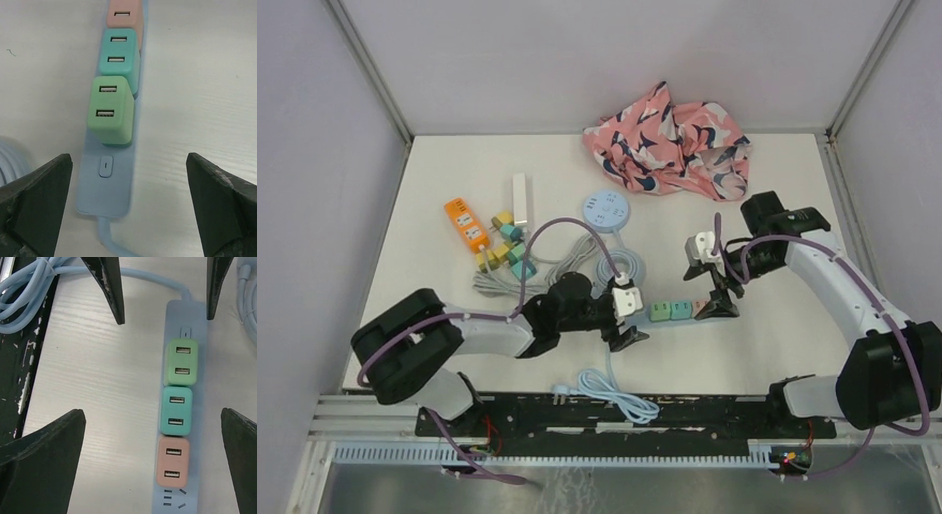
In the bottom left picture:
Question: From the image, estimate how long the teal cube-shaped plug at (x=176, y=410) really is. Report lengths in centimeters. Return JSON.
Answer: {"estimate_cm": 4.0}

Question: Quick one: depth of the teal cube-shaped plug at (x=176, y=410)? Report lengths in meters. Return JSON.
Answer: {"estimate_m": 0.224}

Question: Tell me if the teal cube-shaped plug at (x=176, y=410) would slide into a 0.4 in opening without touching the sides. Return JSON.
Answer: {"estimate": false}

